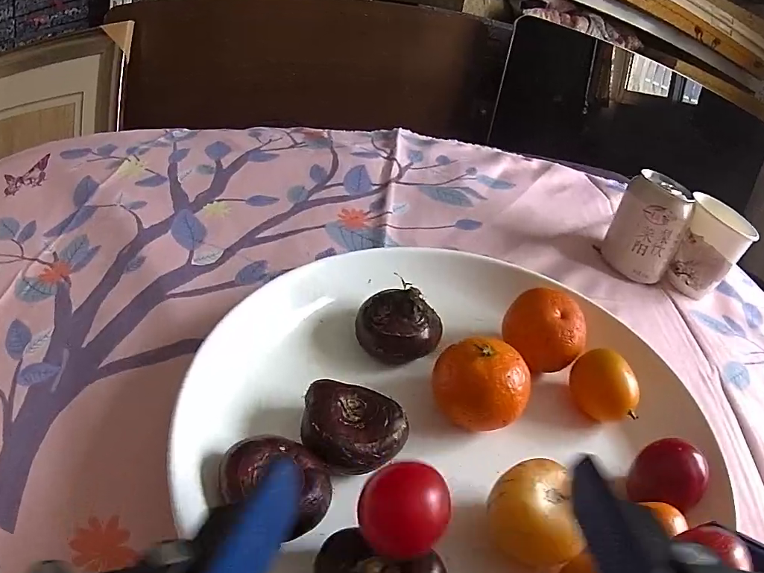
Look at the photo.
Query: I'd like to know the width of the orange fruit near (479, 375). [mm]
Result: The true width of the orange fruit near (479, 375) is 44 millimetres.
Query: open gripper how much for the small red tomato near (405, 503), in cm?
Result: The small red tomato near (405, 503) is roughly 3 centimetres across.
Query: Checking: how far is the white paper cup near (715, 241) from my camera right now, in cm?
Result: From where the picture was taken, the white paper cup near (715, 241) is about 33 centimetres away.
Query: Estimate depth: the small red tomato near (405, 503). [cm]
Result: Measured from the camera, the small red tomato near (405, 503) is 12 centimetres away.
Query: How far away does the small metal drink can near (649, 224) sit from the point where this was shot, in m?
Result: From the lens, the small metal drink can near (649, 224) is about 0.34 metres away.
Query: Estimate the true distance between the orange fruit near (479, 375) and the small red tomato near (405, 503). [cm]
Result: In the real scene, the orange fruit near (479, 375) and the small red tomato near (405, 503) are separated by 8 centimetres, point to point.
